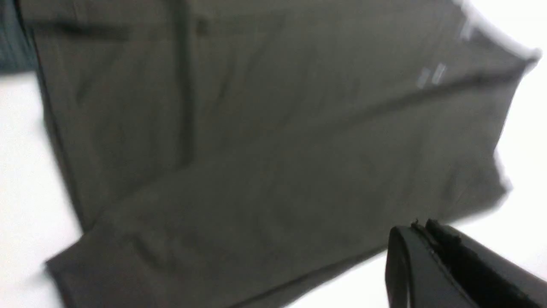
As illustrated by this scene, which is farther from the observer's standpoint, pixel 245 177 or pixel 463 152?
pixel 463 152

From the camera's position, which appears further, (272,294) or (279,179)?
(279,179)

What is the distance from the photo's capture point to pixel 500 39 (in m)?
0.615

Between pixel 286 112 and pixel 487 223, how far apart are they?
0.787ft

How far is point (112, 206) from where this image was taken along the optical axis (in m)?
0.320

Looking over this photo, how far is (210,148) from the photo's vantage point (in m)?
0.375

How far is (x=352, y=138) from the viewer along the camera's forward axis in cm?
42.2

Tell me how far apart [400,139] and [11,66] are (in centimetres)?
40.4

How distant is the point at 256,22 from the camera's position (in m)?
0.496

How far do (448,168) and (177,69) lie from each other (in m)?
0.317

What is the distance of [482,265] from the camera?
0.093 meters

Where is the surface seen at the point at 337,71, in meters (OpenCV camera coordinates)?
(0.077, -0.108, 0.476)

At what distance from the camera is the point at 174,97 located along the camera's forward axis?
39.9cm

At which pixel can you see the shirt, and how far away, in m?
(256, 149), 0.386 m

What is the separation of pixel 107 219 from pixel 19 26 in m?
0.243

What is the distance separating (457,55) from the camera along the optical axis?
1.840 feet

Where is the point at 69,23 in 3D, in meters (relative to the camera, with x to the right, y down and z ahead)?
(-0.223, -0.147, 0.421)

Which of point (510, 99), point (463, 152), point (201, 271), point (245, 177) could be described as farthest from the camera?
point (510, 99)
